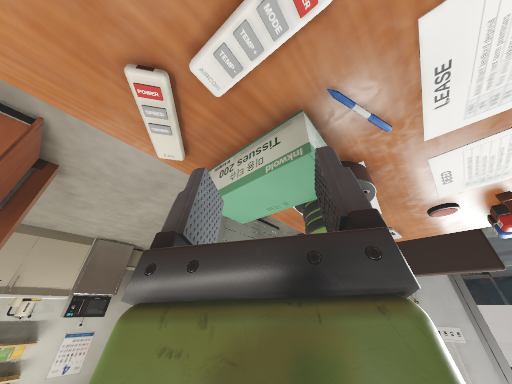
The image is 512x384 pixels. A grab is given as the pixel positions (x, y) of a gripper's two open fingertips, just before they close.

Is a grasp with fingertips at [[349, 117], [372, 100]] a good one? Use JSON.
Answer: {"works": true}

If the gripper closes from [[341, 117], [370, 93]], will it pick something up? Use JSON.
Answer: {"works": true}

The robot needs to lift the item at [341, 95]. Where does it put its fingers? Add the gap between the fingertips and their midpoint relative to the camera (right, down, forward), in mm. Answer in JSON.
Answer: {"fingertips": [[351, 119], [371, 101]], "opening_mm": 33, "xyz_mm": [159, -123, 274]}

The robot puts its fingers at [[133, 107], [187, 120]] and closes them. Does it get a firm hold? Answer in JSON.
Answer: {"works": true}

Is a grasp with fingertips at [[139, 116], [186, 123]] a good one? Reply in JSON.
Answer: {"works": true}

